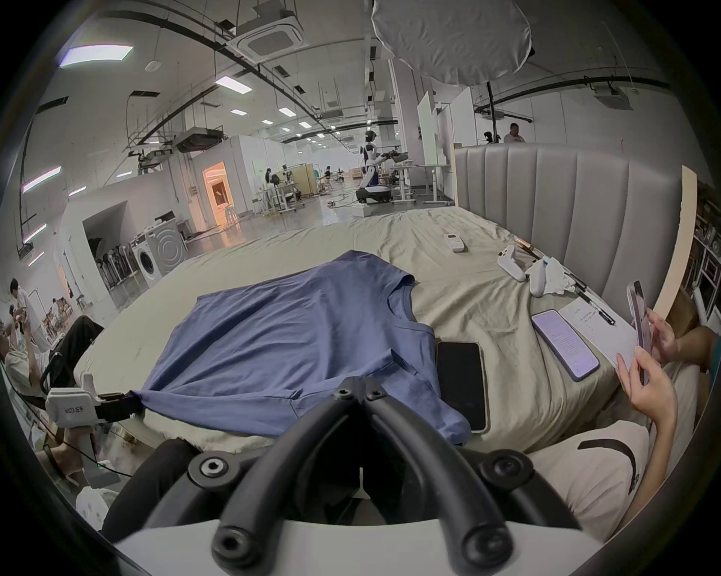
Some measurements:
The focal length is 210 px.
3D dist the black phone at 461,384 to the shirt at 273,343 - 334 millimeters.
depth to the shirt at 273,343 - 381 millimeters.
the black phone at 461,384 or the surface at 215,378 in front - The black phone at 461,384.
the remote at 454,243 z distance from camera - 634 millimeters.
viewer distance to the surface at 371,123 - 5546 millimeters.
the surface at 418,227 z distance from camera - 863 millimeters.
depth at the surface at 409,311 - 408 millimeters.
